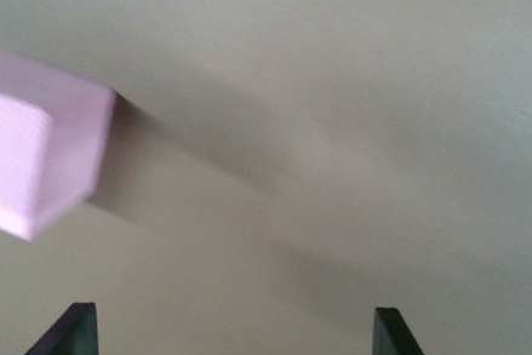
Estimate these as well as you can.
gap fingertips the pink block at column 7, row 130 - 12 centimeters
